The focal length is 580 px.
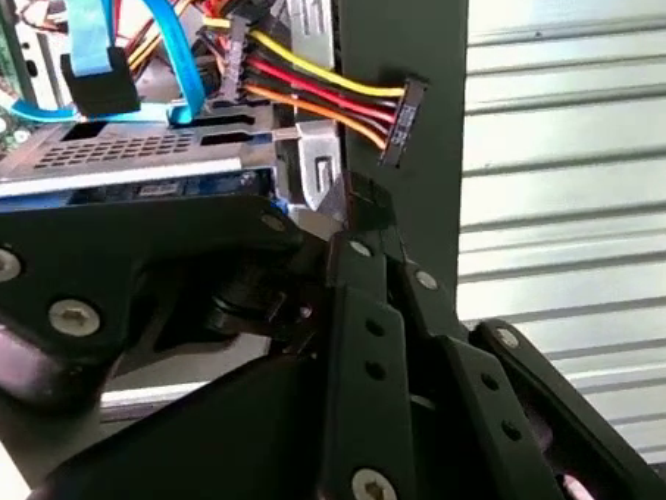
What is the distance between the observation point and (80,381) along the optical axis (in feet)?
0.223

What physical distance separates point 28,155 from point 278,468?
0.201 metres

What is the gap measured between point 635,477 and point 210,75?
252mm

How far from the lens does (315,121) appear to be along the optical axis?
0.567ft

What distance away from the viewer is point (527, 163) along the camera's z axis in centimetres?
37.5

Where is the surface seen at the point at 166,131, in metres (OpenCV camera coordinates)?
(-0.069, -0.049, 0.239)

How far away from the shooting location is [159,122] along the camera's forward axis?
0.820ft

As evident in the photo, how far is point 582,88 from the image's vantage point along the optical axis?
13.93 inches

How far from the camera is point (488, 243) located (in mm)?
401

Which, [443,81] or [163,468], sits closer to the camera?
[163,468]

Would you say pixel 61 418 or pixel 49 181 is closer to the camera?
pixel 61 418

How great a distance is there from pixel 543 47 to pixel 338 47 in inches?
8.74

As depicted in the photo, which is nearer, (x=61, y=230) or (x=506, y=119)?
(x=61, y=230)

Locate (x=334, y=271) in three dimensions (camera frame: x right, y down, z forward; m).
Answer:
(0.000, 0.004, 0.111)

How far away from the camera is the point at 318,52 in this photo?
0.535ft

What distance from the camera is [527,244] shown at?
403 mm

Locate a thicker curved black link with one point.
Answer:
(22, 291)

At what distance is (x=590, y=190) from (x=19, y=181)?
13.33 inches
